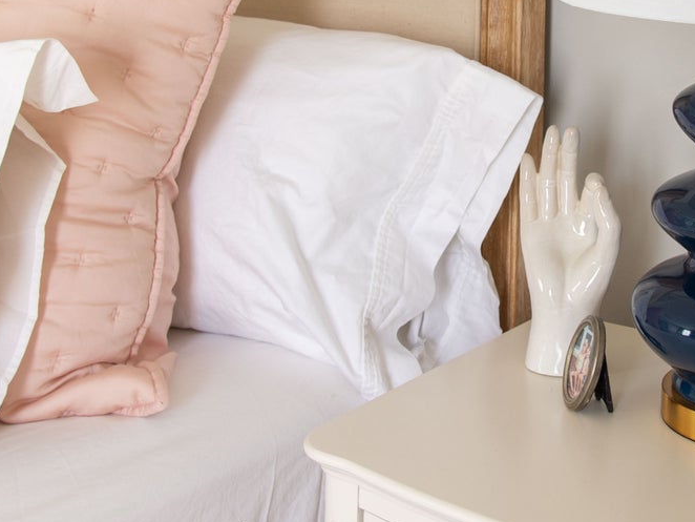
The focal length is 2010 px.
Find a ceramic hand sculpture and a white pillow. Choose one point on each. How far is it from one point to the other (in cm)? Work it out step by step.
Ceramic hand sculpture: at (563, 247), depth ≈ 187.0 cm
White pillow: at (346, 197), depth ≈ 197.3 cm
Offset in the image plane ≈ 21.8 cm
Depth offset = 197.3 - 187.0 = 10.3 cm
Total distance = sqrt(offset in the image plane^2 + depth offset^2) = sqrt(21.8^2 + 10.3^2) = 24.1 cm
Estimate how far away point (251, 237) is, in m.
1.99
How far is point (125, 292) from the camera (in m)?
1.85
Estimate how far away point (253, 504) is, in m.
1.81
